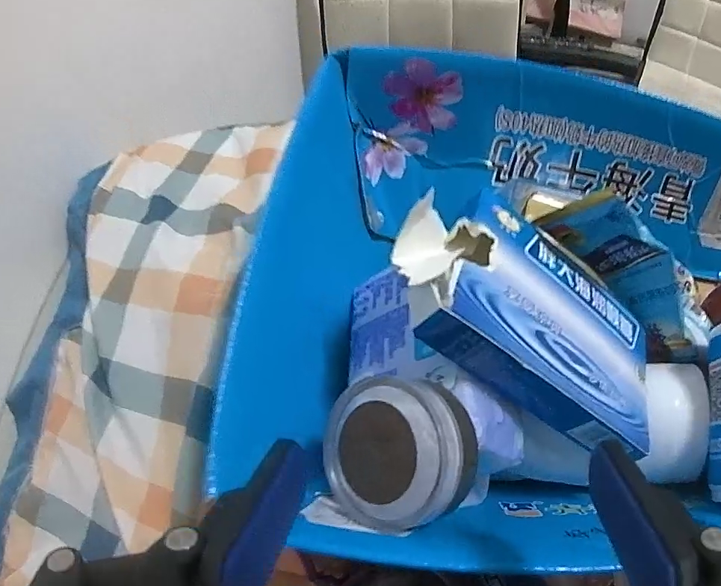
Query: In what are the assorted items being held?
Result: The items are held in an open blue cardboard box.
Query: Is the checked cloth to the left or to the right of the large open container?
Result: Left
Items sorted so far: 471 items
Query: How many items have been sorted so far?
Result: 471 items
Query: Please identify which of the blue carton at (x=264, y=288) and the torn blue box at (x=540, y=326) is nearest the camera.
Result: the torn blue box
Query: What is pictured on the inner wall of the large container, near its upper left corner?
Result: Pink flowers
